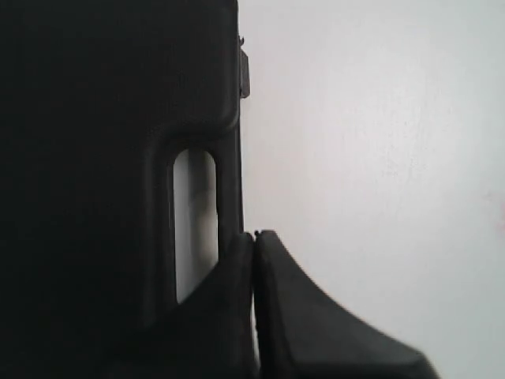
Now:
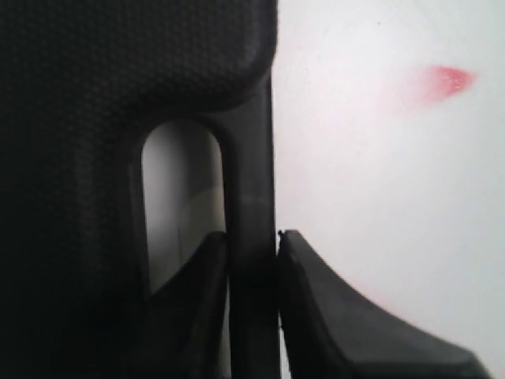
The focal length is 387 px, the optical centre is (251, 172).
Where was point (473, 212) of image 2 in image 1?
out of view
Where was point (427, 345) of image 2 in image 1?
on the gripper
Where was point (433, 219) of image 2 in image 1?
out of view
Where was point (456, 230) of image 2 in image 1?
out of view
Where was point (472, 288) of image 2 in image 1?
out of view
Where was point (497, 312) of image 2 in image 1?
out of view
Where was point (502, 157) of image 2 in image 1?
out of view
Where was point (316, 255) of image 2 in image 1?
on the gripper
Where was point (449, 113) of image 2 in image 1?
out of view
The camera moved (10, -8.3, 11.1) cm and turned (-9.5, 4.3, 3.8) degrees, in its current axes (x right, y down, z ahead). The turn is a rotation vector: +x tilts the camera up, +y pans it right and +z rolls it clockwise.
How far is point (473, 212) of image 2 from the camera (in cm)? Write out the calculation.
Match in image 1: out of view, so can't triangulate
Estimated depth ≈ 15.7 cm
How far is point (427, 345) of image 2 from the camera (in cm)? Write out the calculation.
Match in image 1: it moves with the camera, so can't triangulate
Estimated depth ≈ 6.1 cm
